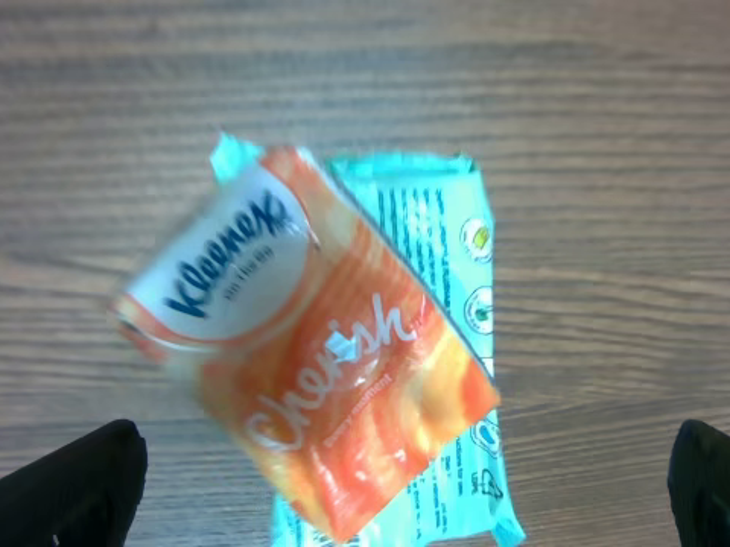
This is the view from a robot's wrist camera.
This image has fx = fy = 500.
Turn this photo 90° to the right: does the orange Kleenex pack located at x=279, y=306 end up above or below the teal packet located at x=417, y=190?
Above
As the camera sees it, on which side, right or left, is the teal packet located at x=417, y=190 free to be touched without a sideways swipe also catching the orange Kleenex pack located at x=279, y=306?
Right
